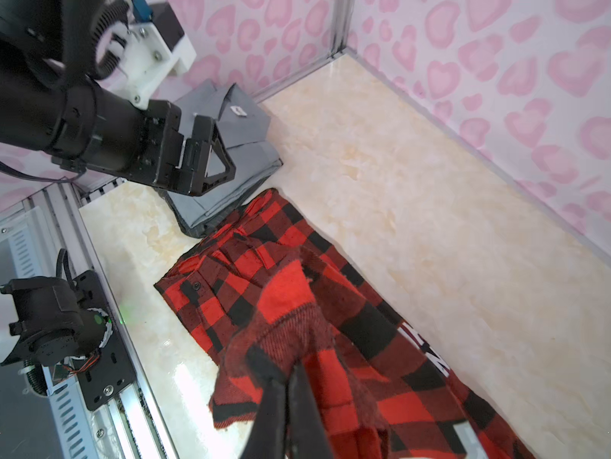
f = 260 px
Input: From the camera's point of view, which is nearer: point (452, 253) or point (245, 426)?
Output: point (245, 426)
Input: Quick one: depth of point (221, 317) (meters)?
Output: about 0.391 m
Input: Which lies at the greater depth: point (12, 199) or point (102, 125)?
Output: point (12, 199)
Input: What's the 3D distance point (221, 317) to point (245, 426) (meters)?
Output: about 0.144 m
Input: What distance is point (433, 256) from the camera at (meters)?
Output: about 0.466 m
Input: Work out how far point (452, 253) is from point (102, 125). (in meters)
Output: about 0.509 m
Input: dist point (12, 199) to point (433, 256) (meters)?
Output: about 0.803 m
